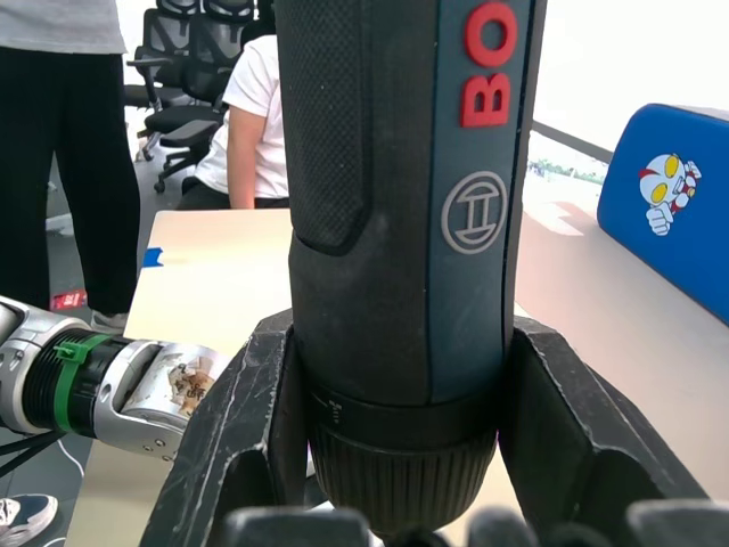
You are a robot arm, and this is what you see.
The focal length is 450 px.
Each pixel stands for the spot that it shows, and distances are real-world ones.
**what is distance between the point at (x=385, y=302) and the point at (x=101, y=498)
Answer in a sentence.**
Measured in 3D, the distance from the point at (x=385, y=302) to the point at (x=101, y=498) is 29.7 cm.

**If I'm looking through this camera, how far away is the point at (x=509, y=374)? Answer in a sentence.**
The range from the camera to the point at (x=509, y=374) is 7.7 cm.

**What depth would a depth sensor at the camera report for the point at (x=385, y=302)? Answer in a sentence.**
From where the picture was taken, the point at (x=385, y=302) is about 6.2 cm away.

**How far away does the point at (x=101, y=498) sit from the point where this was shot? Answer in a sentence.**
The z-distance from the camera to the point at (x=101, y=498) is 26.9 cm.

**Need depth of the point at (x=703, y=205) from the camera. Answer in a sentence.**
The point at (x=703, y=205) has a depth from the camera of 51.4 cm.

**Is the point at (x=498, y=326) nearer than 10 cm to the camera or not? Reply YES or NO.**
YES.

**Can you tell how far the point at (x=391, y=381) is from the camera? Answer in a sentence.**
The picture puts the point at (x=391, y=381) at a depth of 6.6 cm.

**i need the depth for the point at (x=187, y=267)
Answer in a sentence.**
The camera's distance to the point at (x=187, y=267) comes out to 48.7 cm.

